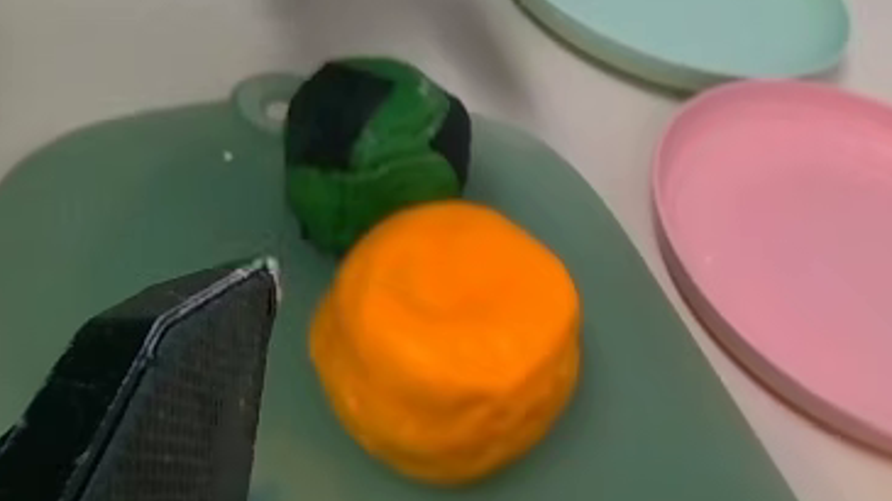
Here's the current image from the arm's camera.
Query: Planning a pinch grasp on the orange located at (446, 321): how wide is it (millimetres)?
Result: Something like 67 millimetres.
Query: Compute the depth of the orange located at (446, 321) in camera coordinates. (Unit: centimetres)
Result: Somewhere near 23.6 centimetres.
